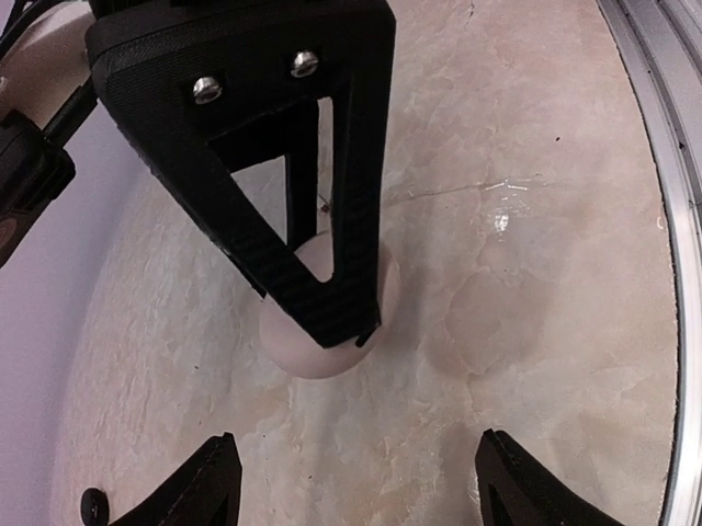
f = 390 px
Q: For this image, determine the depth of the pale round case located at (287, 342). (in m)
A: 0.103 m
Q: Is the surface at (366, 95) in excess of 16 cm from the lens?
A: no
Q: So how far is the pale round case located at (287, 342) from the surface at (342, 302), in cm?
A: 2.6 cm
